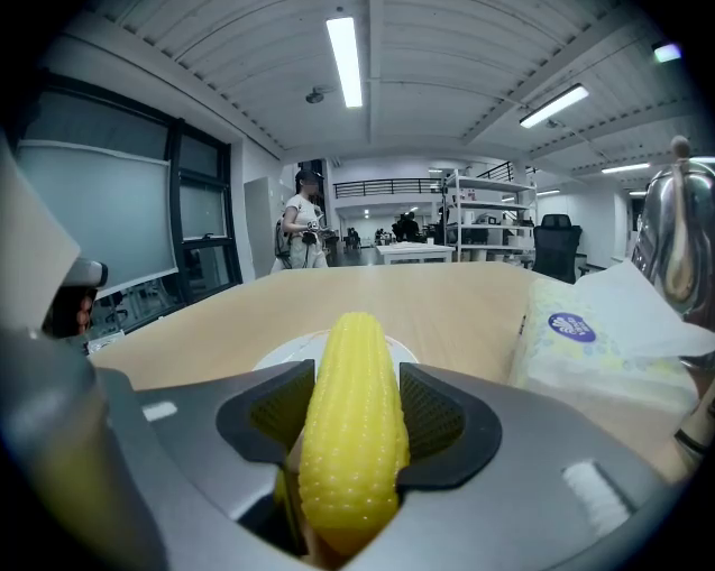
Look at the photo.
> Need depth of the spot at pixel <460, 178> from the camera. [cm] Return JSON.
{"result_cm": 221.9}
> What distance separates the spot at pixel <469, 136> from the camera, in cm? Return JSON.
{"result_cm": 209.5}
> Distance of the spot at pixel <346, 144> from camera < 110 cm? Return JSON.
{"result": false}
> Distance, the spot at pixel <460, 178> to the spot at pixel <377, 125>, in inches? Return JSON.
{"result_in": 64.3}
